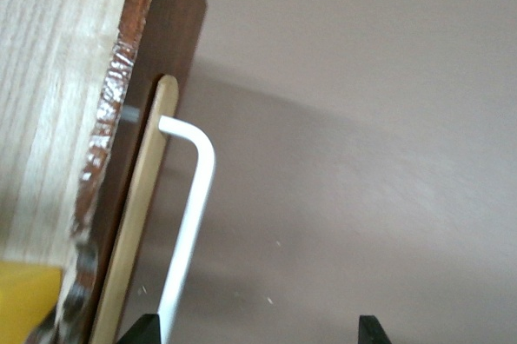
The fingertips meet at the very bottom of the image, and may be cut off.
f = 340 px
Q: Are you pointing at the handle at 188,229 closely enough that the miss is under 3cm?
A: No
